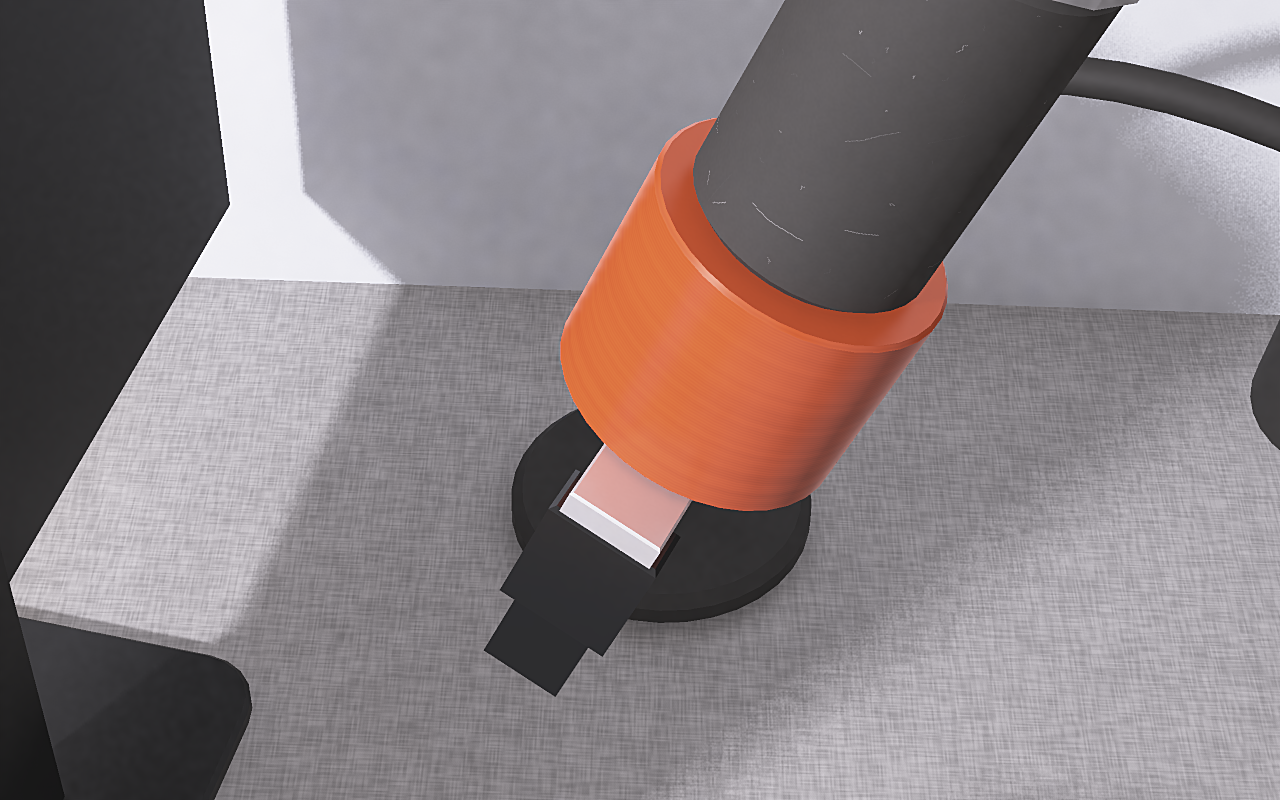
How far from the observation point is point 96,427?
34.75 inches

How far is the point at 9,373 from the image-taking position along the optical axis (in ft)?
2.597

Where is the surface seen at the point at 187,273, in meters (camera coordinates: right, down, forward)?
(-0.201, -0.056, 0.955)

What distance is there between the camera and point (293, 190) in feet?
3.442

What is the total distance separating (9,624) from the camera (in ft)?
2.513

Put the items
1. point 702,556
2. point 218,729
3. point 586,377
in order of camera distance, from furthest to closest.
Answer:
point 702,556 → point 218,729 → point 586,377

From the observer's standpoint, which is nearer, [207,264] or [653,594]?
[653,594]

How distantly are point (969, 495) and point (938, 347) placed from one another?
10.1 cm

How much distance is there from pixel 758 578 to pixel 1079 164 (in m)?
0.266

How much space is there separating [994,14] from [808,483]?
11.2cm

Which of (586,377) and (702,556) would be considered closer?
(586,377)

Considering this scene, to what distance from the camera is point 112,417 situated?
101.5 centimetres

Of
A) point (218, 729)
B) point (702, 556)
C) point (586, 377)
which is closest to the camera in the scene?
point (586, 377)

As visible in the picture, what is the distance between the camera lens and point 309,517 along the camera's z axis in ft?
3.191

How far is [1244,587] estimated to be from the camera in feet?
3.150

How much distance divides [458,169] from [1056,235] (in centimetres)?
29.5

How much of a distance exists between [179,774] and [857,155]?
0.577m

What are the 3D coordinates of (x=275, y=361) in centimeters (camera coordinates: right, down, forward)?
(-17.7, -1.9, 104.6)

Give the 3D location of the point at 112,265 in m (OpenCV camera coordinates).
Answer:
(-0.213, -0.054, 0.869)

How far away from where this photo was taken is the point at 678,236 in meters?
0.381

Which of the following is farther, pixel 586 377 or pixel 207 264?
pixel 207 264

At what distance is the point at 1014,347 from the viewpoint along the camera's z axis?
42.14 inches

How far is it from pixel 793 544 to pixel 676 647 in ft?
0.235
